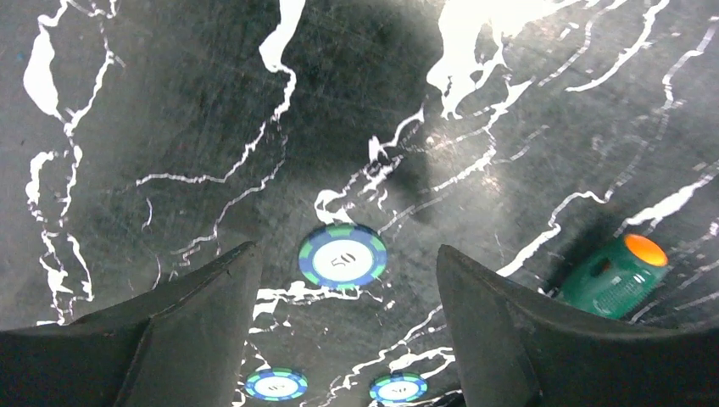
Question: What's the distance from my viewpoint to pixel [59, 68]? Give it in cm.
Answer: 10.7

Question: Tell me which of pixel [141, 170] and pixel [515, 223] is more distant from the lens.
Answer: pixel [515, 223]

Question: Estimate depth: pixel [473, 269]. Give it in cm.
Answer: 11.0

